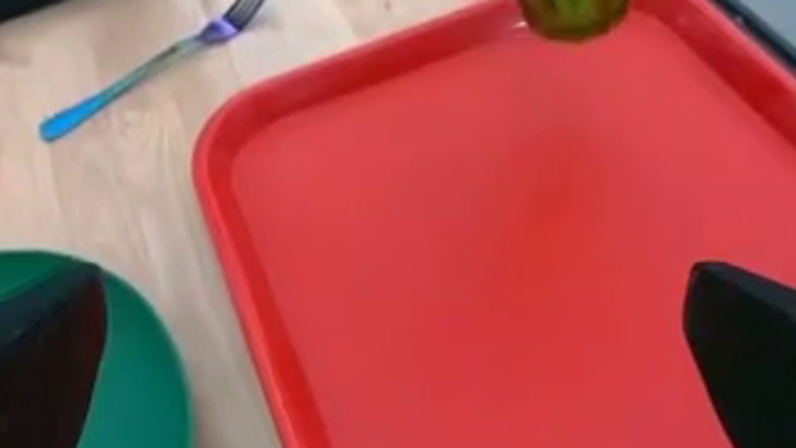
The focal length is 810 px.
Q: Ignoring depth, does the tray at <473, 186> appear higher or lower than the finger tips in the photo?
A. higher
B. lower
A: A. higher
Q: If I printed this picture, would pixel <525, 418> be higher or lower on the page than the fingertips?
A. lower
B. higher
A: A. lower
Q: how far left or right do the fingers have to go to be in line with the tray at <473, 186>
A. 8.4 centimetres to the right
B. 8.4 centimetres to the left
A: A. 8.4 centimetres to the right
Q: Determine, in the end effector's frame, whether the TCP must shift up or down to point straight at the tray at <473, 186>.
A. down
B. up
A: A. down
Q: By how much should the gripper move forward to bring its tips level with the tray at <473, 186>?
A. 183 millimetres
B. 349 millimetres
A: B. 349 millimetres
